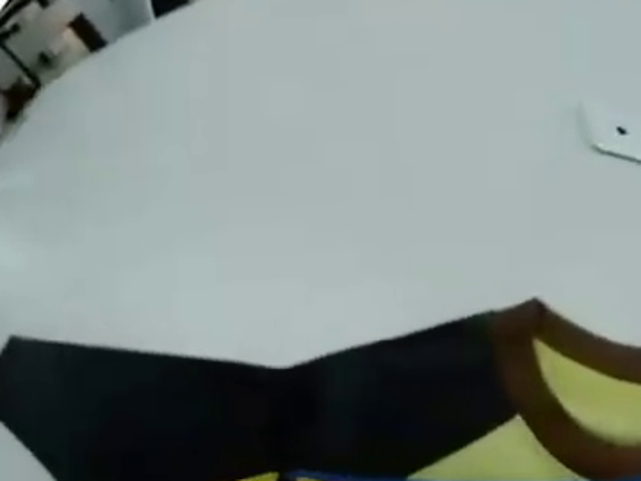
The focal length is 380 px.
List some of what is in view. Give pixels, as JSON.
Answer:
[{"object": "brown collar", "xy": [615, 419]}]

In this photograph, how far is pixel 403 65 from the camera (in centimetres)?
31.3

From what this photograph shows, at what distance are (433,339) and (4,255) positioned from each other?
566mm

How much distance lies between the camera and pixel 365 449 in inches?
5.68

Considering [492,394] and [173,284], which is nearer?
[492,394]

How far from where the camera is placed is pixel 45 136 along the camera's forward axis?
2.179ft

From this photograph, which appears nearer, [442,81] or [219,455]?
[219,455]

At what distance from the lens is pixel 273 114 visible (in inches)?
12.74

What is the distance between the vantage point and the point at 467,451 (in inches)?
5.15

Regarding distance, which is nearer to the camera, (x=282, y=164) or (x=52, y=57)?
(x=282, y=164)

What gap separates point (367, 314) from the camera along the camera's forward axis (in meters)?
0.187

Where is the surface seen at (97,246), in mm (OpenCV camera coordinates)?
(-205, -2, 309)

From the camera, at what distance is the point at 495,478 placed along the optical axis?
12.0cm

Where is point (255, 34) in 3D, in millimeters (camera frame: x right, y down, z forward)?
(-83, -297, 477)

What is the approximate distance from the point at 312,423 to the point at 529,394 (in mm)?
100

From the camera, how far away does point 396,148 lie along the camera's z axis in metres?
0.250

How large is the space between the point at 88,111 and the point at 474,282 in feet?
2.350

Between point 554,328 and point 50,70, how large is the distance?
8436 millimetres
